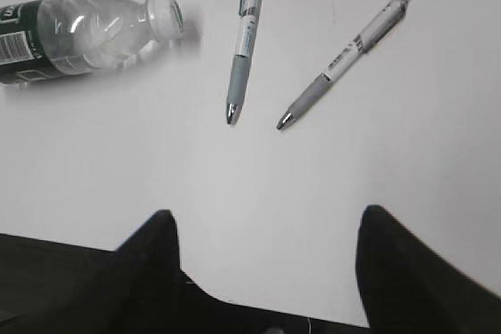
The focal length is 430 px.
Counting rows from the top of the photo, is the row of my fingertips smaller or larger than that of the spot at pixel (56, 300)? The row number is smaller for the fingertips.
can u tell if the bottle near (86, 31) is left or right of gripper left
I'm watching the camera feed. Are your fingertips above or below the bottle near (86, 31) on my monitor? In the picture, the fingertips are below the bottle near (86, 31).
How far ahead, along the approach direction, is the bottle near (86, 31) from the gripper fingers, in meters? 0.231m from the fingertips.
